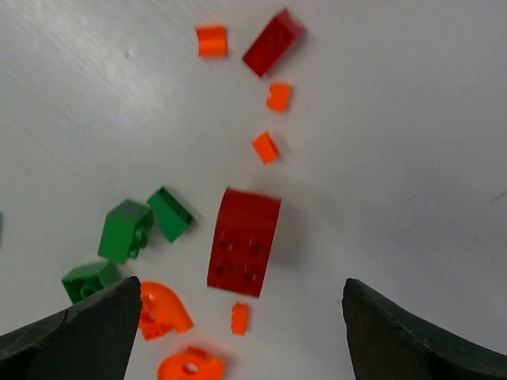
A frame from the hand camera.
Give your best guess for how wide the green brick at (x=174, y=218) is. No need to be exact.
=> 2 centimetres
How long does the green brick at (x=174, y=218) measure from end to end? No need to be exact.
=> 3 centimetres
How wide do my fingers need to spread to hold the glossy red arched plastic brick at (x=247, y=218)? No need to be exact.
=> 3 centimetres
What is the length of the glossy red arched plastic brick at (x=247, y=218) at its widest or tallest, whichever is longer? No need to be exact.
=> 6 centimetres
